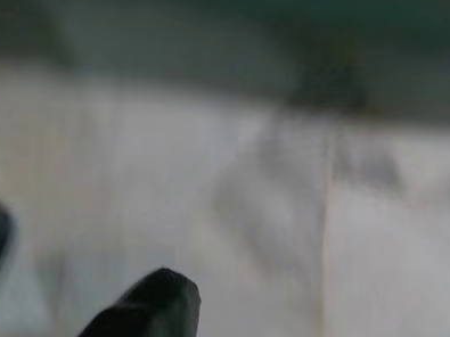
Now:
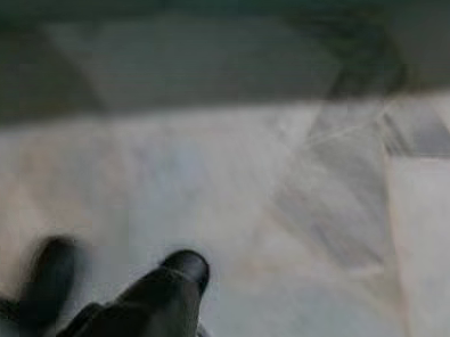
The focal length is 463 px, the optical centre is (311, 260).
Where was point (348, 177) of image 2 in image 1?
[289, 188]
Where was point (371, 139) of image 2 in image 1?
[320, 158]
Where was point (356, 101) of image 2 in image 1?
[312, 118]
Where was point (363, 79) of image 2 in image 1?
[324, 99]
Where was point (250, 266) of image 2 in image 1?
[171, 255]
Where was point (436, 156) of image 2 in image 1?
[380, 188]
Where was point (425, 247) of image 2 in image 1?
[353, 274]
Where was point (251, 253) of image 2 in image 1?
[175, 242]
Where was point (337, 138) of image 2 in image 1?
[287, 149]
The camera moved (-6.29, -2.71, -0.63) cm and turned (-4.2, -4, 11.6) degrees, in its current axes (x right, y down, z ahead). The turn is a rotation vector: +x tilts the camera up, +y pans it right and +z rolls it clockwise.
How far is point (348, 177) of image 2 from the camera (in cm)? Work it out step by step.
Same point in image 1: (289, 188)
Lens distortion: small
With the camera's turn undone = (289, 188) rotated by (4.2, 4, -11.6) degrees = (303, 156)
Disparity in x = 303 − 348 = -45 px
Pixels from centre = 303 − 311 = -8 px
Depth = (focal length × move right − pixels from centre × move ahead) ÷ disparity = (463 × (-6.29) − (-8) × (-0.63)) ÷ (-45) = (-2912.27 − 5.04) ÷ (-45) = -2917.31 ÷ (-45) = 64.8 cm
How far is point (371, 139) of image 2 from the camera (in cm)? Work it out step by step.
Same point in image 1: (320, 158)
Lens distortion: small
With the camera's turn undone = (320, 158) rotated by (4.2, 4, -11.6) degrees = (328, 119)
Disparity in x = 328 − 371 = -43 px
Pixels from centre = 328 − 311 = 17 px
Depth = (focal length × move right − pixels from centre × move ahead) ÷ disparity = (463 × (-6.29) − 17 × (-0.63)) ÷ (-43) = (-2912.27 − (-10.71)) ÷ (-43) = -2901.56 ÷ (-43) = 67.5 cm
